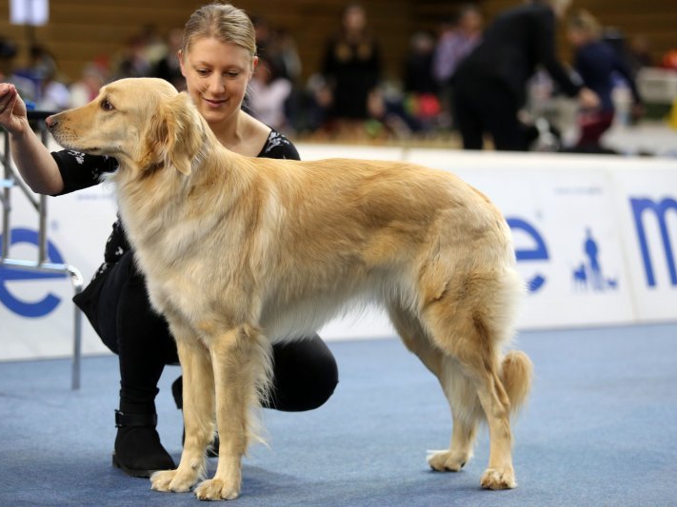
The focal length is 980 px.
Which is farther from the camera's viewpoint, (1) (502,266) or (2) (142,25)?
(2) (142,25)

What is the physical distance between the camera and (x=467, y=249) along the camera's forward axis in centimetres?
288

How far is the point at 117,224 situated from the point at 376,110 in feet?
35.6

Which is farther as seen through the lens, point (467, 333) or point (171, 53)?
point (171, 53)

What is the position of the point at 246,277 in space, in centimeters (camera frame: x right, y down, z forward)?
(-26, 7, 272)

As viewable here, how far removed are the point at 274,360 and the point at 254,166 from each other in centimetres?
69

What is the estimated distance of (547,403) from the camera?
4.07 meters

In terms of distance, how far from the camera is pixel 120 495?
2771mm

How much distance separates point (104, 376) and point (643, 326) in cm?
327

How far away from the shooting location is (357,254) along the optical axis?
2899mm

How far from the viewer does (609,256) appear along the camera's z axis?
19.6 feet

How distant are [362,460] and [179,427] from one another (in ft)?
2.48

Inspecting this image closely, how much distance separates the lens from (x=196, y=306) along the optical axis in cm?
267

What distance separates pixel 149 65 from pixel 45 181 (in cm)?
1014

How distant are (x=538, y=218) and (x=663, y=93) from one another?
1107 cm

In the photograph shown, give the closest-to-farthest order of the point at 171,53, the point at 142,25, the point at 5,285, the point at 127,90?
the point at 127,90 → the point at 5,285 → the point at 171,53 → the point at 142,25

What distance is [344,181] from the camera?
2.92 meters

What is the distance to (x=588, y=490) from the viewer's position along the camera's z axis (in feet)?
9.41

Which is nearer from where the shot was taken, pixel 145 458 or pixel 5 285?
pixel 145 458

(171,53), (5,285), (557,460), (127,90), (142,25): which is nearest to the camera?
(127,90)

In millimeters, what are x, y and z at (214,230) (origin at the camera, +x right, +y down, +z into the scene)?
(-342, -63, 2709)

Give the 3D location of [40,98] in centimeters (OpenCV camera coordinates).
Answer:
(-317, -165, 1040)

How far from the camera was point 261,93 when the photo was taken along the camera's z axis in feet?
42.6
